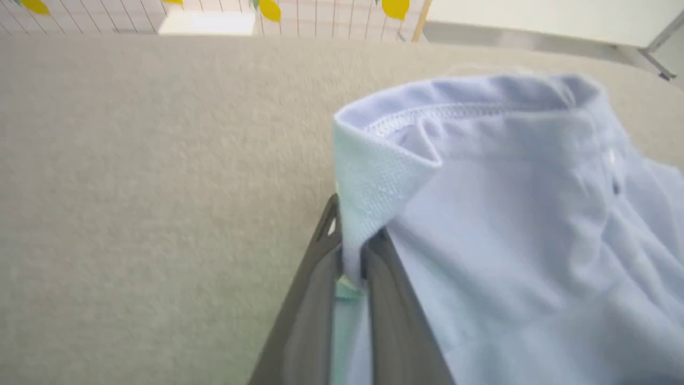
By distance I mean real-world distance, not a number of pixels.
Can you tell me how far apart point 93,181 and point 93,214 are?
0.024 m

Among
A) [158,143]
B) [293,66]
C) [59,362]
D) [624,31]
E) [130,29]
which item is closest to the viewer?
[59,362]

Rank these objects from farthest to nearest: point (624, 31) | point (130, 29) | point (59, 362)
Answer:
point (624, 31) > point (130, 29) > point (59, 362)

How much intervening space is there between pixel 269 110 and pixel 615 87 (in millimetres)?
434

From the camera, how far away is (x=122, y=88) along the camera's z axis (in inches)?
7.84

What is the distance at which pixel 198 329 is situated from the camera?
0.403ft

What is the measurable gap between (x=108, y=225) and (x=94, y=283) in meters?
0.031

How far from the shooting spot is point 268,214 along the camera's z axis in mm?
156

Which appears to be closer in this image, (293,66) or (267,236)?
(267,236)

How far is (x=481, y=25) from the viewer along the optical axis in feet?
3.206

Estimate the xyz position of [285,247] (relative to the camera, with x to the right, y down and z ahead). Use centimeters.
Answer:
(-3.2, 3.6, 14.7)

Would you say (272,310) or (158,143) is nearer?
(272,310)

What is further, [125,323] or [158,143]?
[158,143]

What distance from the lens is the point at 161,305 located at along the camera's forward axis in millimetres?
125

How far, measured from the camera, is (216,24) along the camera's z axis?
65.2 cm

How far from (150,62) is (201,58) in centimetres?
4.1

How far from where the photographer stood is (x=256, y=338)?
12.4cm

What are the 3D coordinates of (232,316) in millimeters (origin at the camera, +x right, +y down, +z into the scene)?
(-54, 66, 127)

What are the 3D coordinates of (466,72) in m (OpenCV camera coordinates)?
(0.131, -0.116, 0.271)

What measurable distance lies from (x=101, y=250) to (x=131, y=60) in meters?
0.177

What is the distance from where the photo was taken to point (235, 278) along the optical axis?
0.446 feet

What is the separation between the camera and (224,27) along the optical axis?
0.650 meters

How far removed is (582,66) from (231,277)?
1.591 feet
